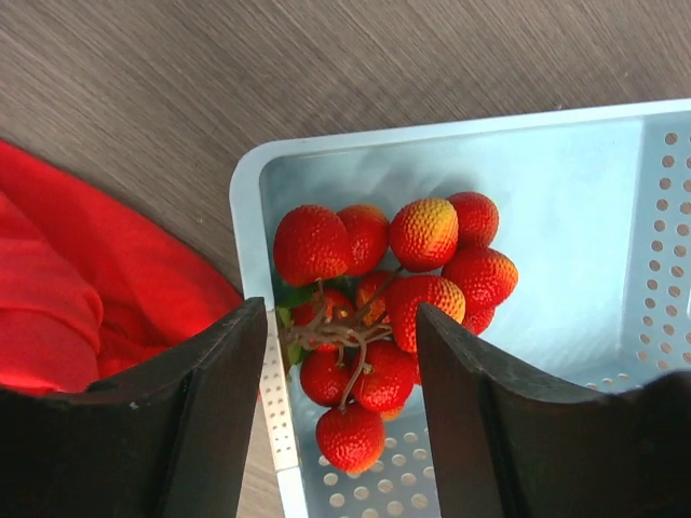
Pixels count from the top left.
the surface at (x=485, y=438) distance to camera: 7.7 cm
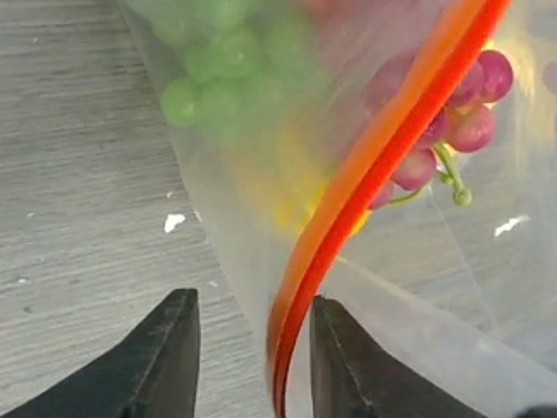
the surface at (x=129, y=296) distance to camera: 29.9 cm
